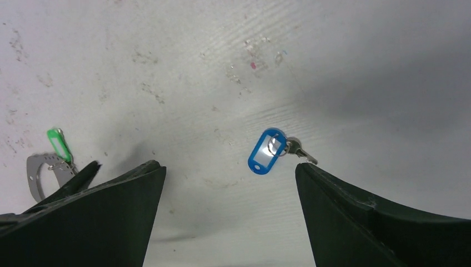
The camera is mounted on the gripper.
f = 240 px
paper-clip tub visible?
No

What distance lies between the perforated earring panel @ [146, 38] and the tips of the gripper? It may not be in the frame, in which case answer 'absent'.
absent

Could you work out how far sideways the hand must move to line up with the blue key @ [268, 152]? It may not be in the frame, in which case answer 'absent'.
34 millimetres right

Please estimate how far the green key @ [56, 143] lies ahead of the gripper tips along its pointing axis. It may not be in the frame, in which case answer 'absent'.
114 millimetres

